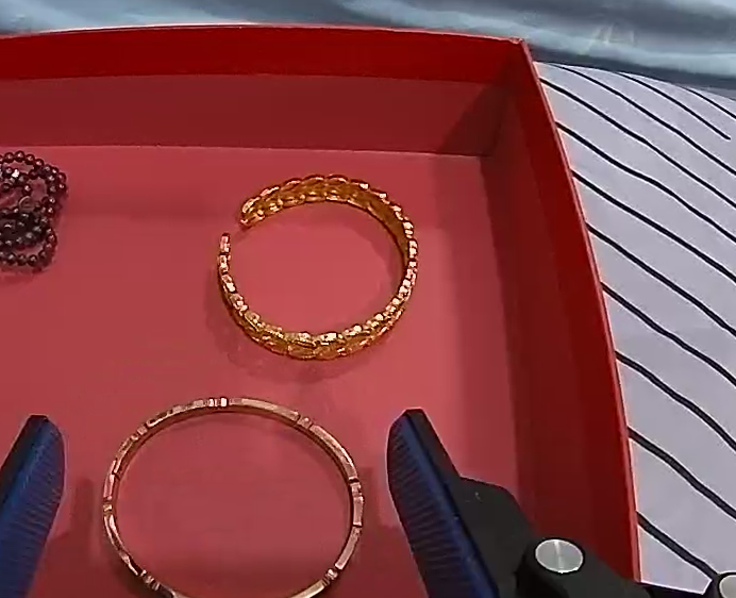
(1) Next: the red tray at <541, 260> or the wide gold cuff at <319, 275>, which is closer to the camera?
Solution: red tray
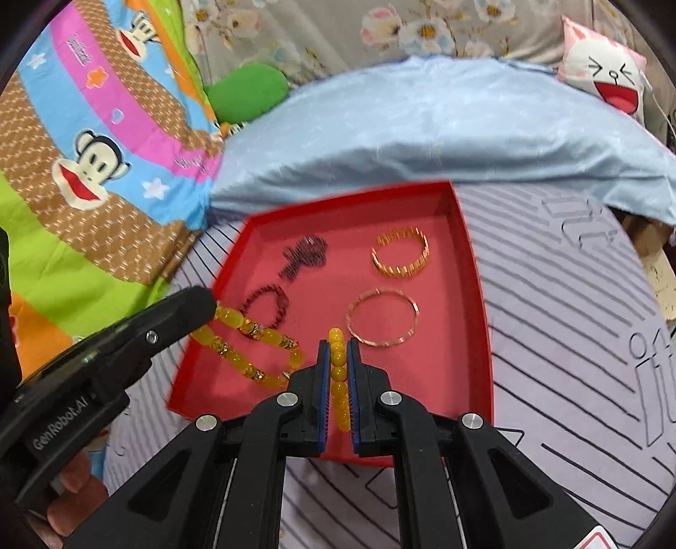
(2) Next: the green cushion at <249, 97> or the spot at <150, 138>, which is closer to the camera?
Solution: spot at <150, 138>
